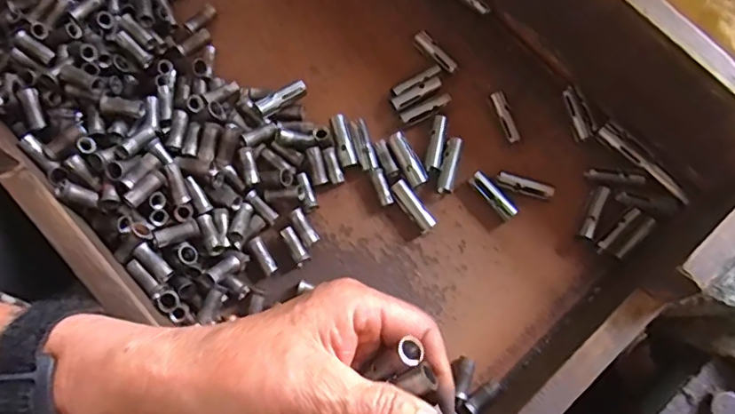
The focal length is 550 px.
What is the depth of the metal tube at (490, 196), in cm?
36.0
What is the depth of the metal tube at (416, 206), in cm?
35.6
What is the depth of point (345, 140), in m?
0.357
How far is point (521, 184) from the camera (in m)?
0.356
